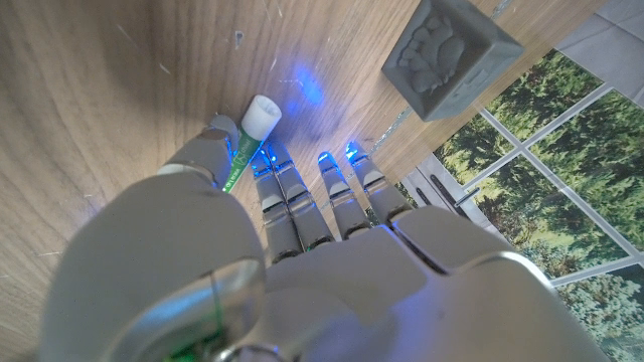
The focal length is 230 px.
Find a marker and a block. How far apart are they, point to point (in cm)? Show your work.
Marker: at (254, 124), depth: about 13.5 cm
Block: at (450, 52), depth: about 13.6 cm
Difference in the image plane: about 12.5 cm
Depth difference = 13.6 - 13.5 = 0.1 cm
Total distance = sqrt(difference in the image plane^2 + depth difference^2) = sqrt(12.5^2 + 0.1^2) = 12.5 cm
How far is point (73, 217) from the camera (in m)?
0.142
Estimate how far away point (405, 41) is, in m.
0.156
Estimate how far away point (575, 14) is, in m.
0.281
